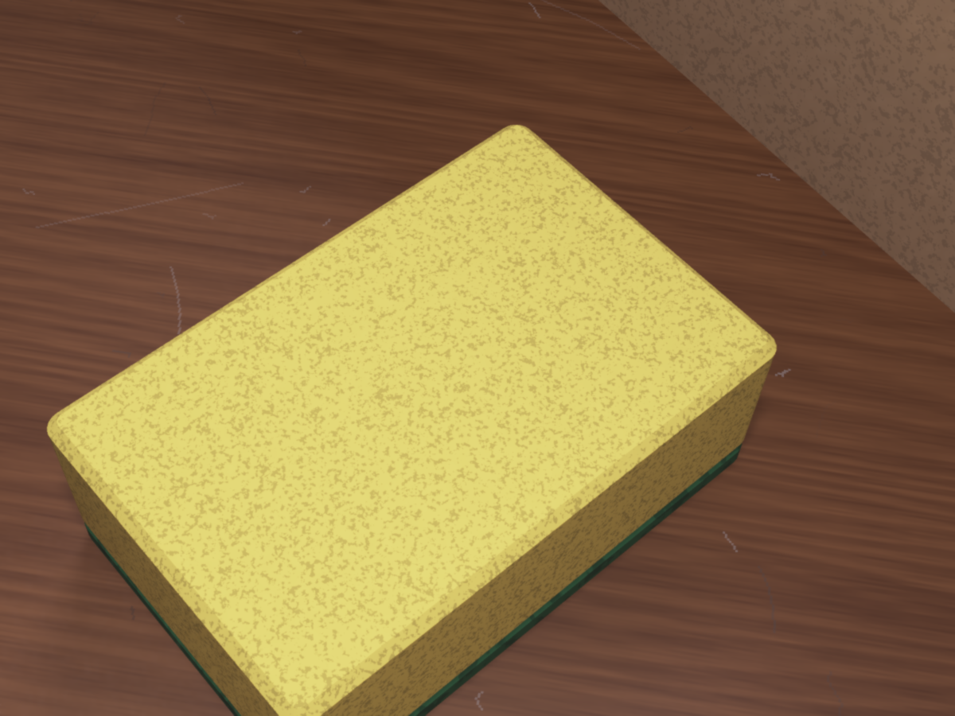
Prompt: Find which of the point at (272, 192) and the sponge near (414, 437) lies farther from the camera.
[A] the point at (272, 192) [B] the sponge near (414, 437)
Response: A

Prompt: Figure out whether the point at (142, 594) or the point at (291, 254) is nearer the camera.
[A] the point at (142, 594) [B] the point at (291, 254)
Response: A

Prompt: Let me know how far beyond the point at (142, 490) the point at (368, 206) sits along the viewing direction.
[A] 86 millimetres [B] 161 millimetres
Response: A

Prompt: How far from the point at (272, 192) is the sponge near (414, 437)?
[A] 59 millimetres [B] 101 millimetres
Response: B

